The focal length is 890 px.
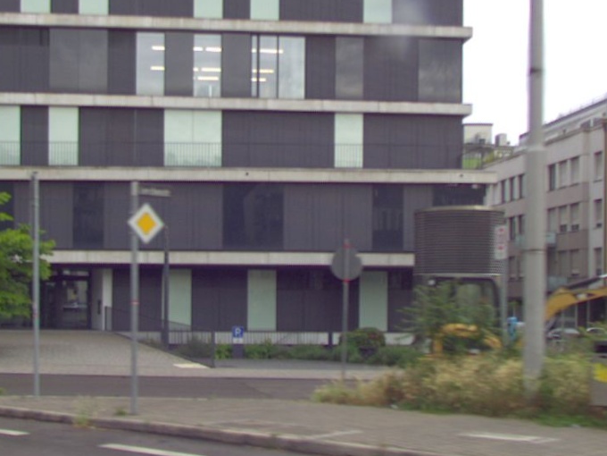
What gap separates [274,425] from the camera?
1240 centimetres

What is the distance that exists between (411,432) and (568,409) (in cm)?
268

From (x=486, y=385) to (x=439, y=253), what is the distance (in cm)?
1983

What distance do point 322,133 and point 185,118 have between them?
662 centimetres

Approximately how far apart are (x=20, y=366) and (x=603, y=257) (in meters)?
46.4

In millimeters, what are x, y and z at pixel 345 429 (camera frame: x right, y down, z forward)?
(546, 2611, 11894)

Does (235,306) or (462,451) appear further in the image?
(235,306)

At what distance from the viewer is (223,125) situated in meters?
42.5

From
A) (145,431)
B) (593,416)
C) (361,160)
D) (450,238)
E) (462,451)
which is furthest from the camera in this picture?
(361,160)

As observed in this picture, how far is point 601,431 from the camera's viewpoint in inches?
490

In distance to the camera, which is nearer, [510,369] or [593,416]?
[593,416]

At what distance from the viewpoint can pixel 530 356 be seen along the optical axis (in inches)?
601

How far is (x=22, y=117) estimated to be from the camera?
40743 millimetres

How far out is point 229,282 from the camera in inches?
1654

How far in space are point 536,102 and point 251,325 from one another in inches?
1153

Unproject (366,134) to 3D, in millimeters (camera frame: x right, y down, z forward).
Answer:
(2891, -4303, 43881)

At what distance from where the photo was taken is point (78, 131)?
4121 cm

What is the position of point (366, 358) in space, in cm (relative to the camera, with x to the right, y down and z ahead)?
(236, 489, 3472)

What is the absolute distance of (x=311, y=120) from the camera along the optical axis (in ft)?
142

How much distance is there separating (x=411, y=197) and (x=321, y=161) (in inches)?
191

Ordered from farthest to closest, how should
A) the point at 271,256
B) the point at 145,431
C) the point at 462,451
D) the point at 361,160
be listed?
the point at 361,160, the point at 271,256, the point at 145,431, the point at 462,451

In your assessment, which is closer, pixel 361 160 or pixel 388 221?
pixel 388 221

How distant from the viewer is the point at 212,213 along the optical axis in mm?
39936
